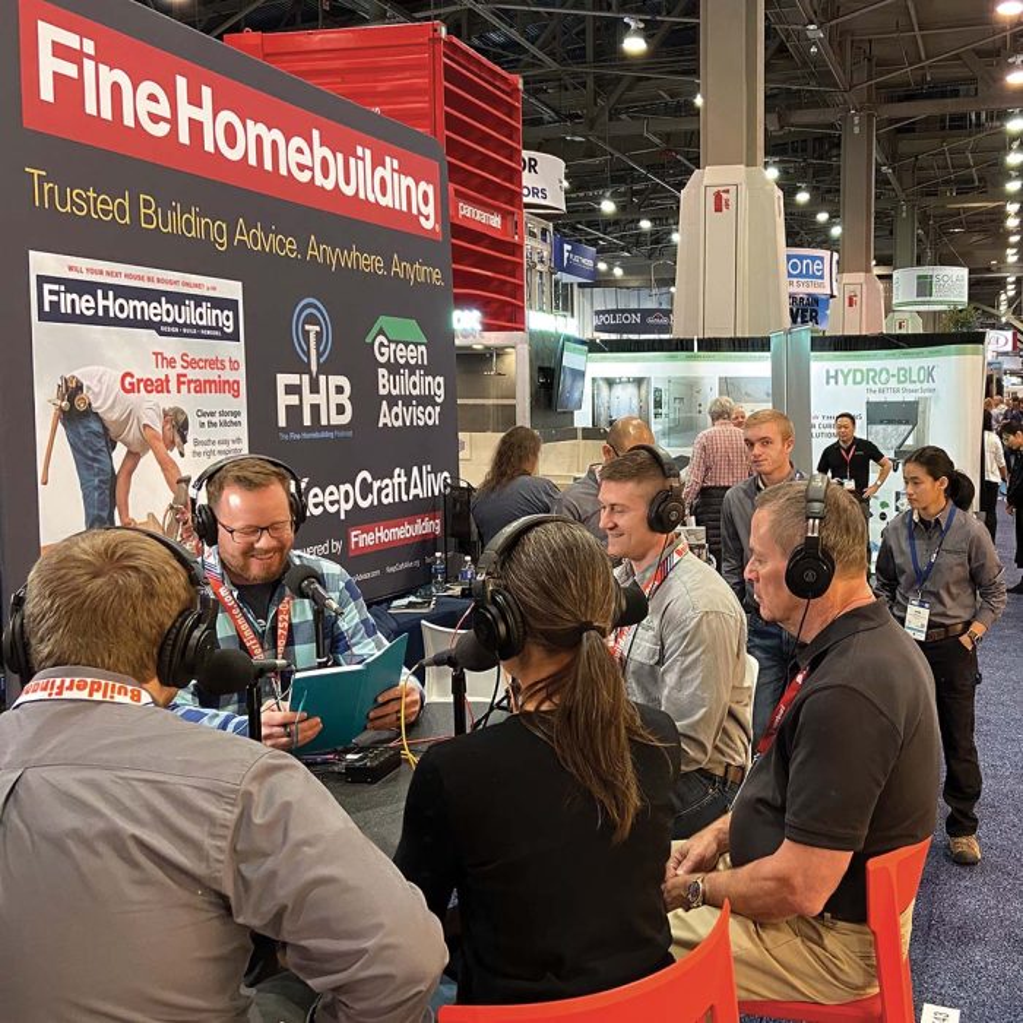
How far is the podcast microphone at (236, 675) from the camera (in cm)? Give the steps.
Edge pixels: (200, 669), (287, 668)
Physical size across the line of sight ~ 13.0 cm
Size in pixels = sqrt((287 - 200)**2 + (669 - 668)**2) = 87 px
Focal length ~ 1060 px
Distance from the camera = focal length * physical size / size in pixels = 1060 * 13.0 / 87 = 158.4 cm
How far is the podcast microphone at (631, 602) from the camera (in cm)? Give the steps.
Edge pixels: (631, 582), (631, 626)
Physical size across the line of sight ~ 7.8 cm
Size in pixels = 626 - 582 = 44 px
Distance from the camera = focal length * physical size / size in pixels = 1060 * 7.8 / 44 = 187.9 cm
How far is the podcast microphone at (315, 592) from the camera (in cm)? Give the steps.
Edge pixels: (284, 578), (342, 609)
Physical size across the line of sight ~ 14.0 cm
Size in pixels = sqrt((342 - 284)**2 + (609 - 578)**2) = 66 px
Distance from the camera = focal length * physical size / size in pixels = 1060 * 14.0 / 66 = 224.8 cm
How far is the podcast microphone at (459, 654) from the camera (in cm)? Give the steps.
Edge pixels: (421, 661), (497, 661)
Physical size across the line of sight ~ 12.4 cm
Size in pixels = 497 - 421 = 76 px
Distance from the camera = focal length * physical size / size in pixels = 1060 * 12.4 / 76 = 172.9 cm
